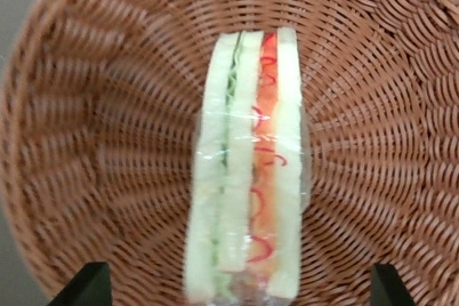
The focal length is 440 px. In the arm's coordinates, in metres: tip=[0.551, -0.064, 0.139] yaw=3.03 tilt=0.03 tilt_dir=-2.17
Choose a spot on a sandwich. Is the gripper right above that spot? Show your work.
Sandwich: pixel (249, 180)
Where the gripper would land: (246, 250)
Error right in the image ≈ 0.000 m
Error up in the image ≈ 0.024 m
Image right, in the arm's axes = (cos(yaw), sin(yaw)) = (cos(3.03), sin(3.03)) = (-0.994, 0.111)
Image up, in the arm's axes = (-sin(yaw), cos(yaw)) = (-0.111, -0.994)
Move = error right * image right + error up * image up = 0.000 * (-0.994, 0.111) + 0.024 * (-0.111, -0.994) = (-0.003, -0.024) m
Goal = tip + move = (0.551, -0.064) + (-0.003, -0.024) = (0.548, -0.088) m
Distance to move = sqrt((-0.003)^2 + (-0.024)^2) = 0.024 m
Lined up (within 0.02 m)? 0.024 >= 0.02, so no
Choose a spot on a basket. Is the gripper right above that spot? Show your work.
Basket: pixel (80, 112)
Where the gripper would land: (246, 250)
Error right in the image ≈ -0.109 m
Error up in the image ≈ 0.047 m
Image right, in the arm's axes = (cos(yaw), sin(yaw)) = (cos(3.03), sin(3.03)) = (-0.994, 0.111)
Image up, in the arm's axes = (-sin(yaw), cos(yaw)) = (-0.111, -0.994)
Move = error right * image right + error up * image up = -0.109 * (-0.994, 0.111) + 0.047 * (-0.111, -0.994) = (0.103, -0.059) m
Goal = tip + move = (0.551, -0.064) + (0.103, -0.059) = (0.654, -0.123) m
Distance to move = sqrt(0.103^2 + (-0.059)^2) = 0.119 m
Lined up (within 0.02 m)? 0.119 >= 0.02, so no
